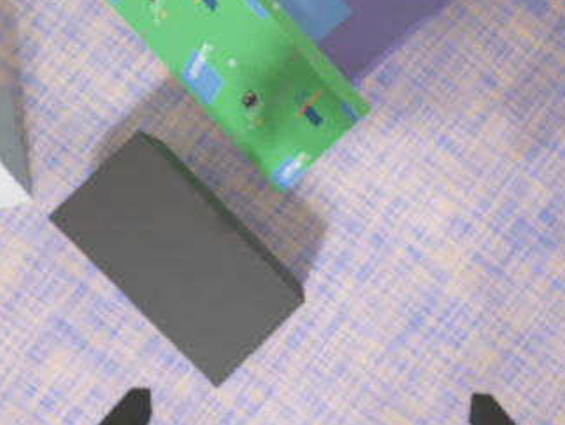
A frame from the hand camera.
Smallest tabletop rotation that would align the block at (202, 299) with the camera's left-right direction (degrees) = 46
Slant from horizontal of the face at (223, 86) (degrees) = 53
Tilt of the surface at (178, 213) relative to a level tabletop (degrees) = 0
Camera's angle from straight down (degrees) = 2
